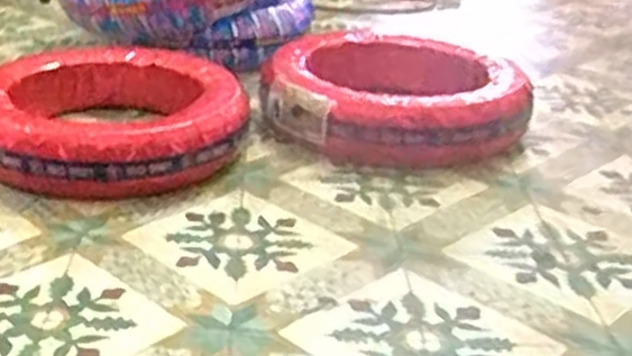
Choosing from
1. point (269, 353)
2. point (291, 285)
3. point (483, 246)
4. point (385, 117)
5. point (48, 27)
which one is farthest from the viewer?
point (48, 27)

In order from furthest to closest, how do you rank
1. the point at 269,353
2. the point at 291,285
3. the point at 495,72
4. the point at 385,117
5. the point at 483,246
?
the point at 495,72 > the point at 385,117 > the point at 483,246 > the point at 291,285 > the point at 269,353

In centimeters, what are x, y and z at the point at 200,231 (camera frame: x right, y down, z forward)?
(-14.9, 6.9, 112.9)

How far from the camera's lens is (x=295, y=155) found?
53.91 inches

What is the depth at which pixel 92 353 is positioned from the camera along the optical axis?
2.877ft

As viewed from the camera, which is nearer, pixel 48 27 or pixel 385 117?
pixel 385 117

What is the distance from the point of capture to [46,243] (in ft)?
3.547

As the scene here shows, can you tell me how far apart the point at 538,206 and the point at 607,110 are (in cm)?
48.4

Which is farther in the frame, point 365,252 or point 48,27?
point 48,27

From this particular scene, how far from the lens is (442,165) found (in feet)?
4.347

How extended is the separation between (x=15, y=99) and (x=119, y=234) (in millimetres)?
296

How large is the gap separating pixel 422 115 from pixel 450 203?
0.617 feet

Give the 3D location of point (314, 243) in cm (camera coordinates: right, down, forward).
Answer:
(-0.2, 8.3, 112.4)

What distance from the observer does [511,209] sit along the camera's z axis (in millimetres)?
1280

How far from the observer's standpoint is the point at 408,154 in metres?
1.312

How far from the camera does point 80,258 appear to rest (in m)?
1.047

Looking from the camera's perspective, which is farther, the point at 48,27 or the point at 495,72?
the point at 48,27

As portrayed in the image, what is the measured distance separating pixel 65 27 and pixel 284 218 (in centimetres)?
108.2

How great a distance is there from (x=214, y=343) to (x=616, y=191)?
0.718m

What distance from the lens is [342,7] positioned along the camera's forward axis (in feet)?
7.621

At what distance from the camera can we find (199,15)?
5.251ft

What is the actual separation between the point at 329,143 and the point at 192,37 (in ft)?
1.332

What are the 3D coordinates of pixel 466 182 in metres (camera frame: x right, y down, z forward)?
(0.211, 0.008, 1.301)
